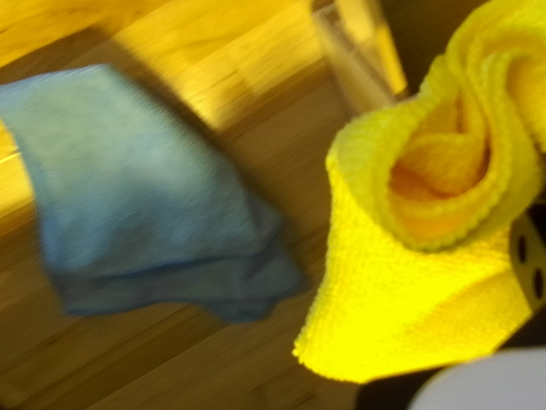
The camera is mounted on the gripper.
the surface at column 9, row 66 depth value (cm): 43.5
the surface at column 424, row 268 depth from viewpoint (cm): 14.9
camera range to the surface at column 398, row 133 (cm): 13.2
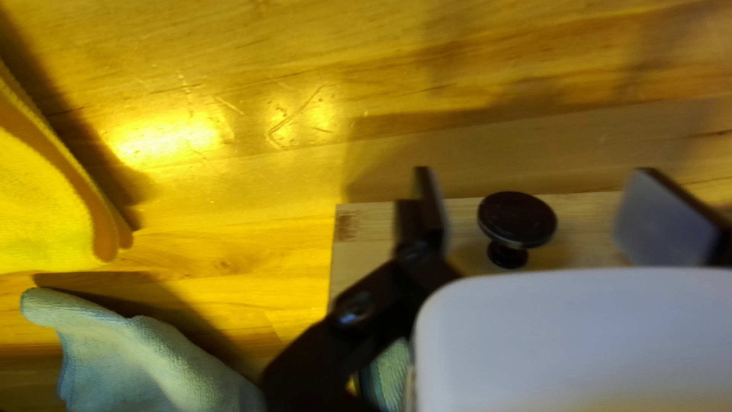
the surface at column 326, row 366 depth value (cm): 8.6
the surface at column 634, row 98 depth from viewpoint (cm): 17.7
camera range to the yellow towel located at column 40, row 206 (cm): 19.8
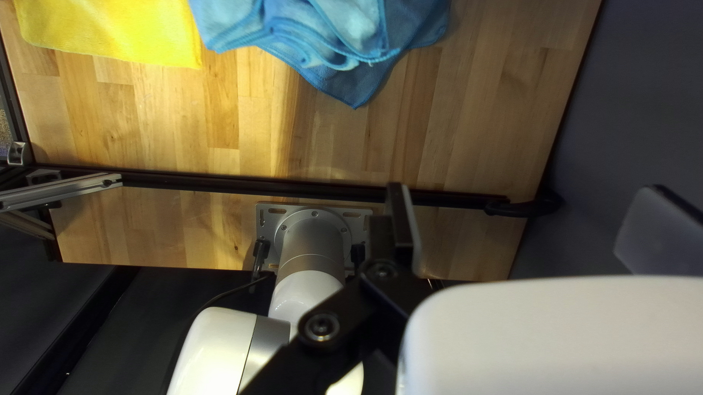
the yellow towel located at column 110, row 27 depth value (cm): 48.5
the blue towel located at column 329, row 33 depth from viewpoint (cm): 48.7
camera range to the surface at column 101, row 295 (cm): 90.4
